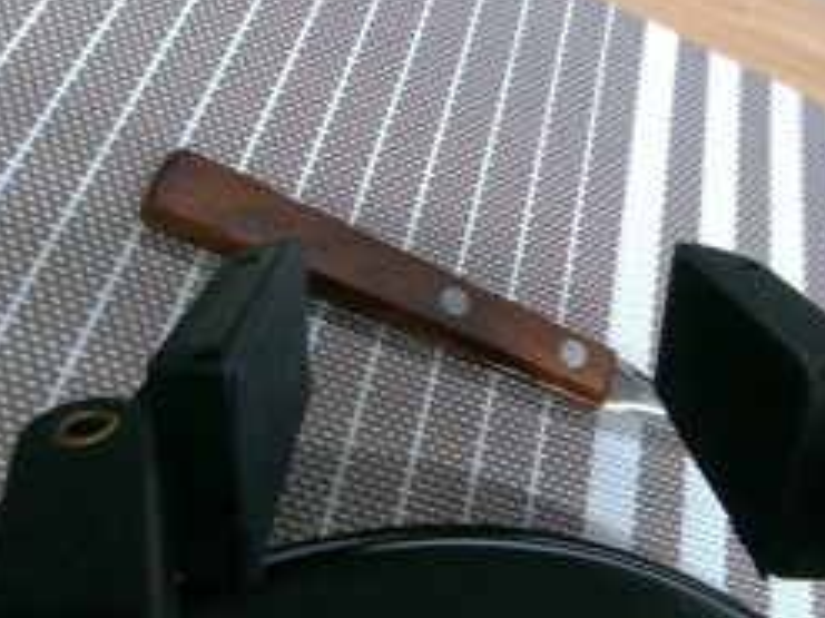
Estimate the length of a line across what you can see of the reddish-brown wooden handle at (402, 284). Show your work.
Physical span ≈ 9.7 cm
Endpoints: (155, 183), (609, 370)
Apparent span = √((609 - 155)² + (370 - 183)²) = 491 px
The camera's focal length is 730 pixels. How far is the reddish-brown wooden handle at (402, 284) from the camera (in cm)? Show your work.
Depth = focal length · physical span / apparent span = 730 · 9.7 / 491 = 14.4 cm
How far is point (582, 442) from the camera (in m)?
0.151
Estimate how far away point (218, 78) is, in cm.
16.0
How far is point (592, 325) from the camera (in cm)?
16.4
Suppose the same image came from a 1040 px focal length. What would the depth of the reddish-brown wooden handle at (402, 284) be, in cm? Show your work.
Depth = focal length · physical span / apparent span = 1040 · 9.7 / 491 = 20.5 cm
